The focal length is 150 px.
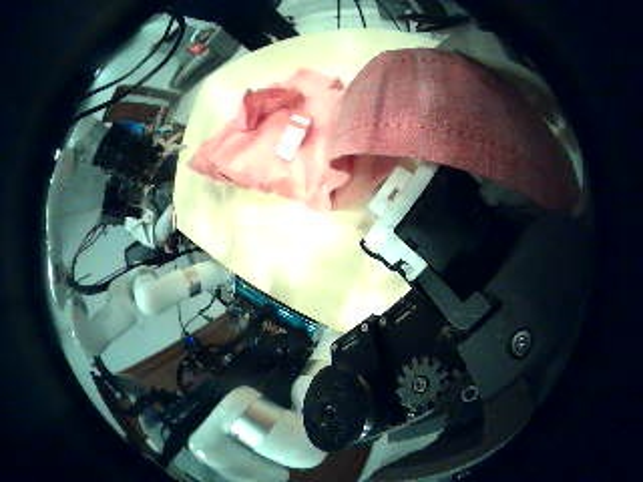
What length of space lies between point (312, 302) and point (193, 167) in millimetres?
440

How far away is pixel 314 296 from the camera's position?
1.022ft

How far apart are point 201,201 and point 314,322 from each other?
1.709ft

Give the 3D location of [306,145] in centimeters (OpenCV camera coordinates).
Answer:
(-1.7, -16.4, 24.6)

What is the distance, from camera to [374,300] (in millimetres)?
262

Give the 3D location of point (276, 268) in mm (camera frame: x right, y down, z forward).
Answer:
(-92, 72, 339)

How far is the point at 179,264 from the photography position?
1.813 m

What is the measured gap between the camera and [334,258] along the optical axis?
28.1cm

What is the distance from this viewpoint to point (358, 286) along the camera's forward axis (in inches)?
10.66

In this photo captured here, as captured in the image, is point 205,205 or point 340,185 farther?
point 205,205

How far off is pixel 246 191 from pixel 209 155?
0.405 feet

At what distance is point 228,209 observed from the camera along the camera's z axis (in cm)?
37.7

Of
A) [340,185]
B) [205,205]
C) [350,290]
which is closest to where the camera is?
[340,185]

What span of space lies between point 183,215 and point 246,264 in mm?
423

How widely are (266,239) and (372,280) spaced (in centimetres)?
24.2

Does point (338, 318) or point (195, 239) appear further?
point (195, 239)

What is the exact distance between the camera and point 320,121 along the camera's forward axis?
0.744ft

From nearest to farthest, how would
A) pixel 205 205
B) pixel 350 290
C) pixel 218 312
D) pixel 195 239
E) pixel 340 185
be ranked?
pixel 340 185 → pixel 350 290 → pixel 205 205 → pixel 195 239 → pixel 218 312

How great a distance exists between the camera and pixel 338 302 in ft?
0.958

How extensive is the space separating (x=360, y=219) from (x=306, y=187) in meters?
0.112

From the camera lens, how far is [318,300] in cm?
31.0

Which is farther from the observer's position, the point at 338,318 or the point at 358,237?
the point at 338,318

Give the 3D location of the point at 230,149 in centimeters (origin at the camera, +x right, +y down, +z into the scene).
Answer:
(-17.9, -18.2, 26.1)
